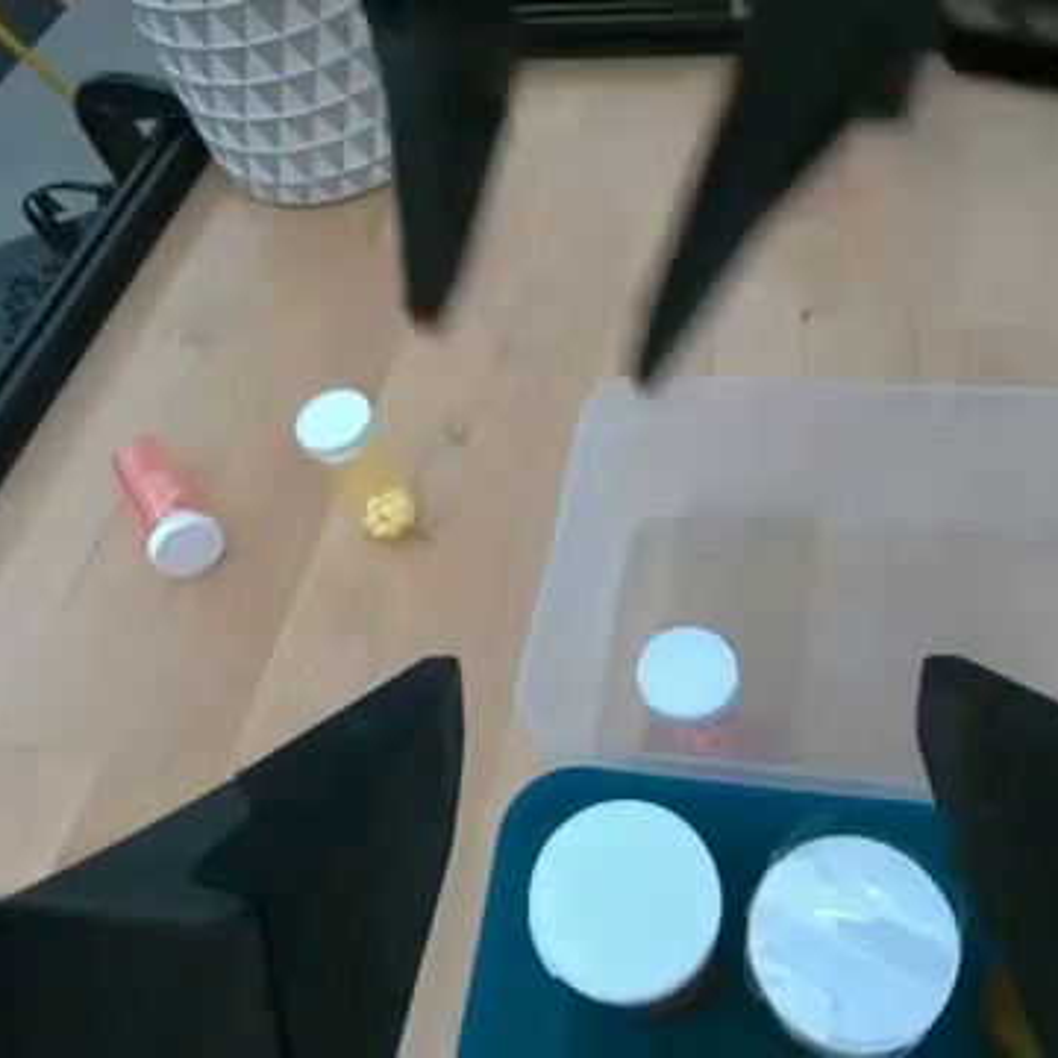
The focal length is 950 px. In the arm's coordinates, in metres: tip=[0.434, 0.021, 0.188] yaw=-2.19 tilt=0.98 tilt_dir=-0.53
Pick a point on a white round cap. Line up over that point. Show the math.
White round cap: at (624, 880)
Where the gripper would land: (730, 966)
Gap right in the image ≈ -0.023 m
Gap up in the image ≈ 0.015 m
Image right, in the arm's axes = (cos(yaw), sin(yaw)) = (cos(-2.19), sin(-2.19)) = (-0.580, -0.814)
Image up, in the arm's axes = (-sin(yaw), cos(yaw)) = (0.814, -0.580)
Move = gap right × image right + gap up × image up = -0.023 × (-0.580, -0.814) + 0.015 × (0.814, -0.580) = (0.026, 0.010) m
Goal = tip + move = (0.434, 0.021) + (0.026, 0.010) = (0.460, 0.031) m
Length of the move = √(0.026² + 0.010²) = 0.028 m
Already lined up (within 0.02 m)? 0.028 ≥ 0.02, so no
